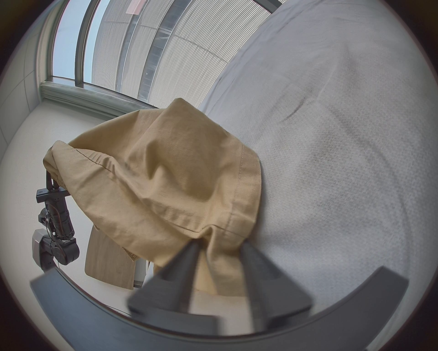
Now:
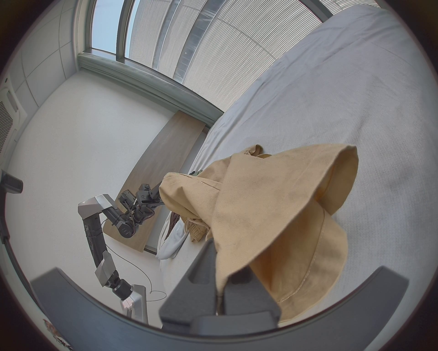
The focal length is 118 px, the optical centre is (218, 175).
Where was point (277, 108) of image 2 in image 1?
[237, 87]
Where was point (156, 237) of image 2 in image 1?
[143, 270]
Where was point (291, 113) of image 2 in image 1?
[254, 82]
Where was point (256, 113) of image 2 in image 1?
[216, 105]
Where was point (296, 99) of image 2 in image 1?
[255, 70]
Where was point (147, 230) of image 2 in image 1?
[130, 265]
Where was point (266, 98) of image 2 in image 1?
[225, 87]
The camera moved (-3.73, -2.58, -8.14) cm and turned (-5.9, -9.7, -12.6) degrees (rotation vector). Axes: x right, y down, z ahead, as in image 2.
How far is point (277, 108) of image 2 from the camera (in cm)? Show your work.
In image 1: (237, 87)
Lens distortion: too large to triangulate
Depth ≈ 29.1 cm
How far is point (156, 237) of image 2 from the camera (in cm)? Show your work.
In image 1: (143, 270)
Lens distortion: too large to triangulate
Depth ≈ 86.8 cm
